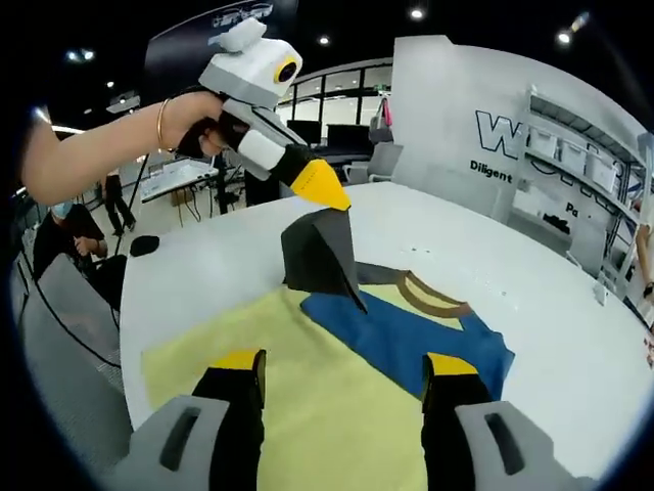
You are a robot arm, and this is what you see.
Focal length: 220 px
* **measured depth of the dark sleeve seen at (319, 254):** 17.9 centimeters
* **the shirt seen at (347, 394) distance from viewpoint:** 19.1 centimeters
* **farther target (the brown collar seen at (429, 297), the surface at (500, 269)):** The surface at (500, 269)
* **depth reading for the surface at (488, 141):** 173.2 centimeters
